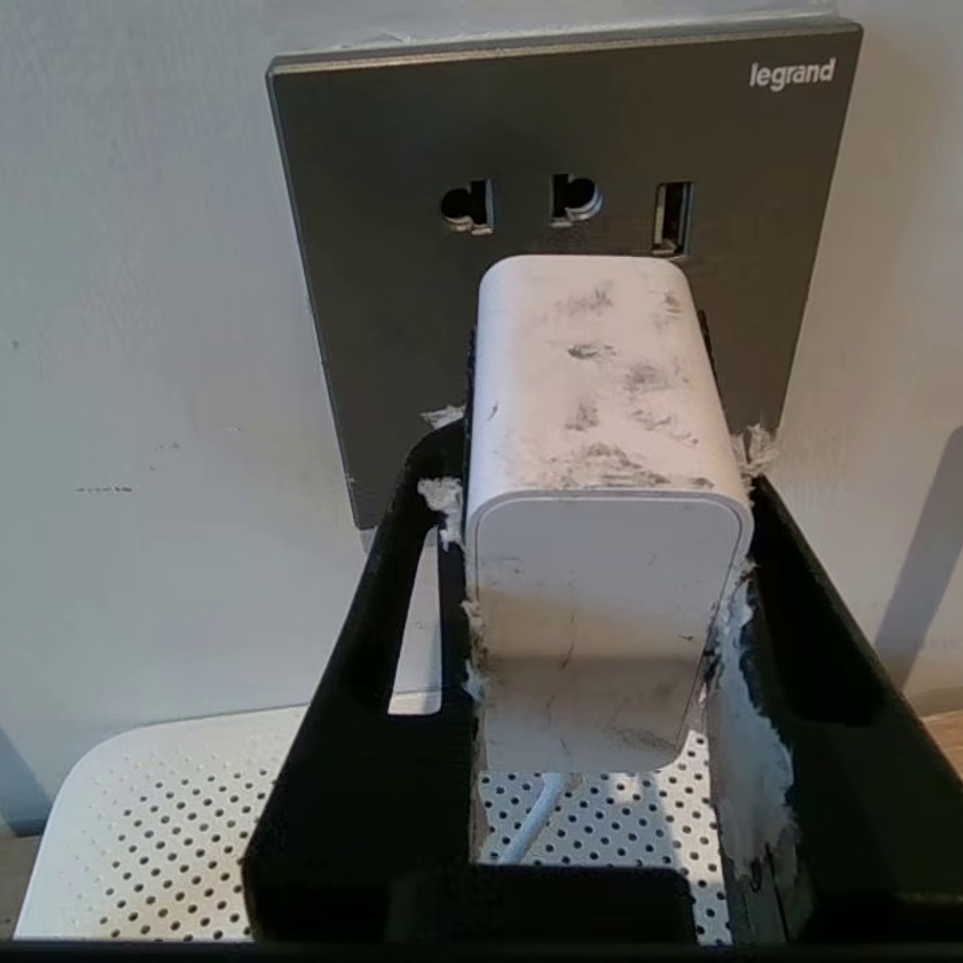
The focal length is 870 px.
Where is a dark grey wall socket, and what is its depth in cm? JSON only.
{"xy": [642, 142], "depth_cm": 12.5}
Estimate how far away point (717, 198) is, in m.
0.13
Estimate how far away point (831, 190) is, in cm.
14.2
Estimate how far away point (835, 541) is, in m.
0.20
